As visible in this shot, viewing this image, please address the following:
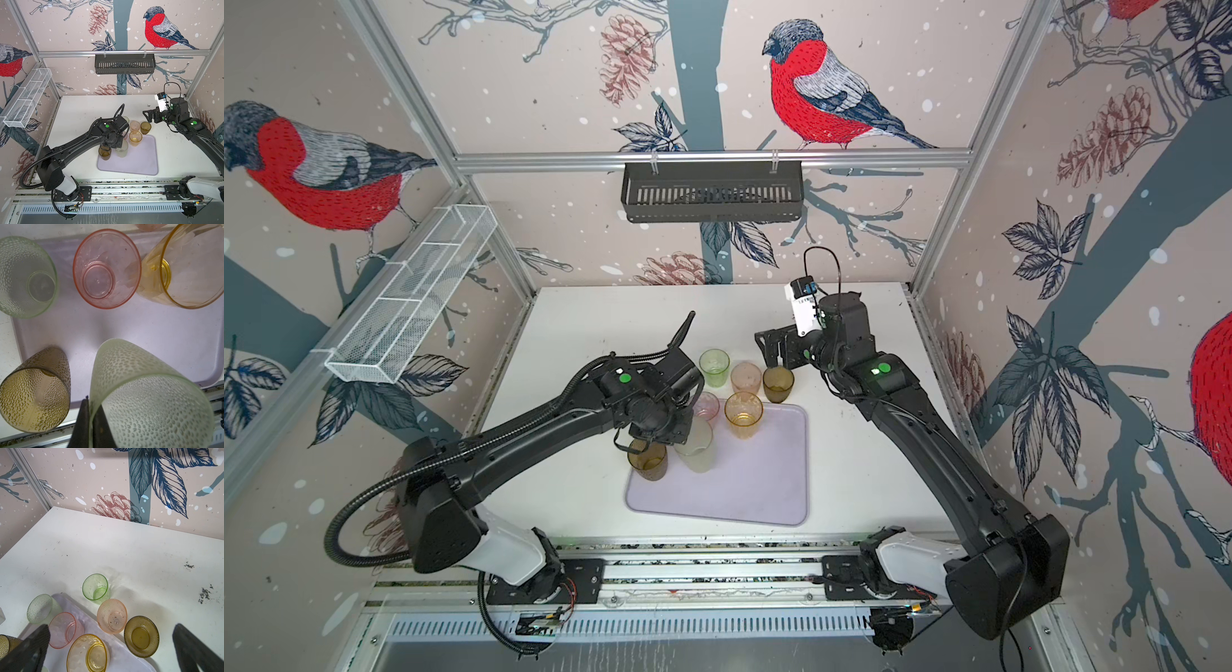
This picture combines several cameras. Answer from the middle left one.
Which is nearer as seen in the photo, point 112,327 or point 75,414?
point 112,327

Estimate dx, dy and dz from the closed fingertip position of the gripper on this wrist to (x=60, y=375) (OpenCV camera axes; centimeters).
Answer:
(-3.9, -0.8, 3.8)

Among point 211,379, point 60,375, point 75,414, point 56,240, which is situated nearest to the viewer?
point 60,375

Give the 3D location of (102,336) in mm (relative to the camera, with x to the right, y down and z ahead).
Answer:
(-18, 0, 227)

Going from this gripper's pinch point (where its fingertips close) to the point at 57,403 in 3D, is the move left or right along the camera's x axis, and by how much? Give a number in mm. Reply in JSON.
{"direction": "left", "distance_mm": 59}

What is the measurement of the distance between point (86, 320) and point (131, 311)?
0.08 meters

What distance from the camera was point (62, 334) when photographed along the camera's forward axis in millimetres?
209

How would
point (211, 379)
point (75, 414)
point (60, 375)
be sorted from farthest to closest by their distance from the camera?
1. point (211, 379)
2. point (75, 414)
3. point (60, 375)

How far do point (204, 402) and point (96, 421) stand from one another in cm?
7.0

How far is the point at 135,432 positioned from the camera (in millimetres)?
117

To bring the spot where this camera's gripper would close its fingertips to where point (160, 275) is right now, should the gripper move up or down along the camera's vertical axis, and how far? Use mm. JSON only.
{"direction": "up", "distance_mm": 105}

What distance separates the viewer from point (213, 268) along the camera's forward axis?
0.17 meters

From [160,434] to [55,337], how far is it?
0.18 m

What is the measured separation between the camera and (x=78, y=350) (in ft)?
0.73

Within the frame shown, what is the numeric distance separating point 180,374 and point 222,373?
0.922ft

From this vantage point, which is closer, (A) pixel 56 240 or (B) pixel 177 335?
(A) pixel 56 240

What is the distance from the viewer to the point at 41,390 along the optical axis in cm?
18.3

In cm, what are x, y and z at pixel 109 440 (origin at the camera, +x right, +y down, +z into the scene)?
(-0.2, 4.7, 6.2)

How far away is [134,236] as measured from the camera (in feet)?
0.66

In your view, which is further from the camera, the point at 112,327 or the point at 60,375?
the point at 112,327

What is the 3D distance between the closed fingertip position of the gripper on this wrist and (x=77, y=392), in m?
0.17

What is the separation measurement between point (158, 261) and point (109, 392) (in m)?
0.13

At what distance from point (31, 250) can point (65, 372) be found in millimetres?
132

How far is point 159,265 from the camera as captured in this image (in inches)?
5.19

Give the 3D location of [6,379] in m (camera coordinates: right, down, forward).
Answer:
(-0.109, 0.043, 0.114)

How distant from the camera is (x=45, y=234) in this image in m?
0.17

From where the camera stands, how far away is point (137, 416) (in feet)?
0.41
